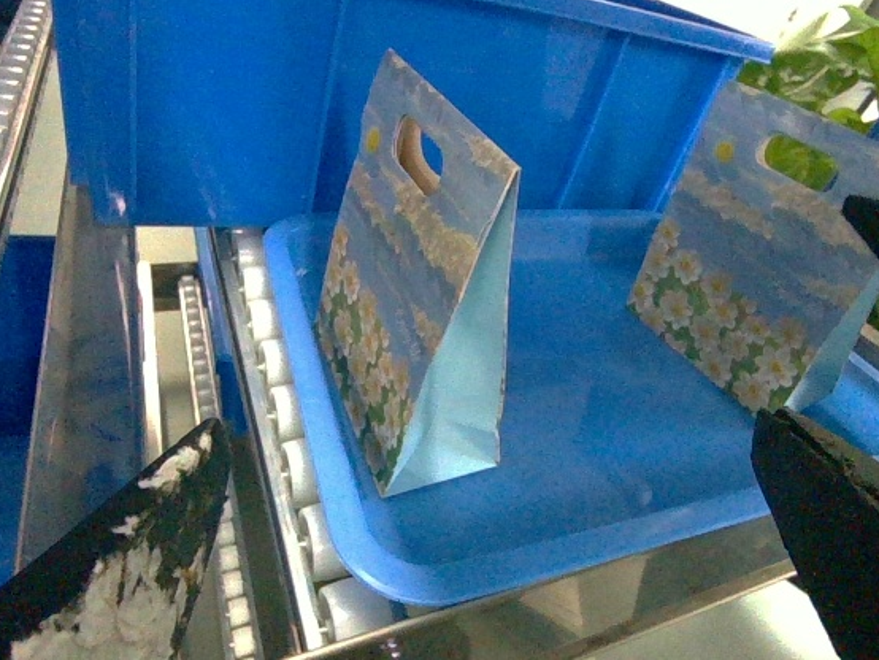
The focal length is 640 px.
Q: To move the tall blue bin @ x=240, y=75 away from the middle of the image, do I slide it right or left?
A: Left.
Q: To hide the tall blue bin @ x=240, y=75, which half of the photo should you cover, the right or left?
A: Left.
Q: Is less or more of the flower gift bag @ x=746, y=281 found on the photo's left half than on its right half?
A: Less.
